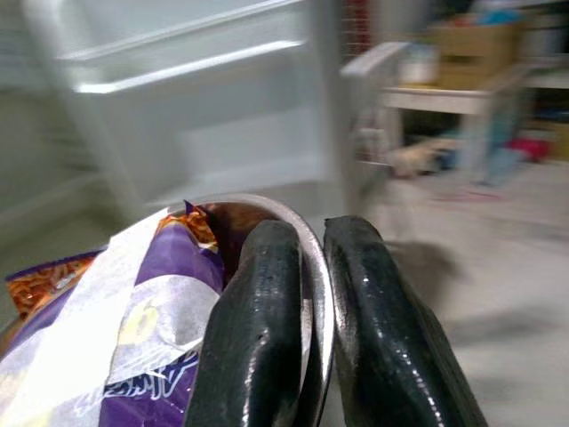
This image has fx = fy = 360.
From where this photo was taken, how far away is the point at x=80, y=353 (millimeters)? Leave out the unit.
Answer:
103
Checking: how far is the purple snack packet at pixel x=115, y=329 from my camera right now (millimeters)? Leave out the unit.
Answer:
105
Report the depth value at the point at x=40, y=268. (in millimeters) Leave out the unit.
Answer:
159
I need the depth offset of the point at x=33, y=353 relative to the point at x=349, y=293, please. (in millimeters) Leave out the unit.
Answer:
46
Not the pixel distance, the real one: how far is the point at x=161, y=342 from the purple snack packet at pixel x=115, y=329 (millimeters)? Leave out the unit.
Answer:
20
